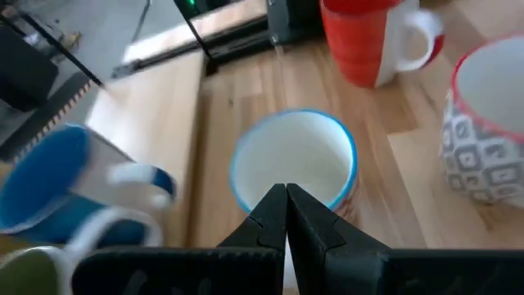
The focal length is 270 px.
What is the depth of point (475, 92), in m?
0.158
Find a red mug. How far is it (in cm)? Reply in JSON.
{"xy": [366, 28], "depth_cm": 23.3}
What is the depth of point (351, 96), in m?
0.313
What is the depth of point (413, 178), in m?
0.241
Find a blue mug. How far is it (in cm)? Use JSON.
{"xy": [97, 171], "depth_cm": 17.9}
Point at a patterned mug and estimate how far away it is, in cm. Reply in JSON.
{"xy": [483, 129], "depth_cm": 14.5}
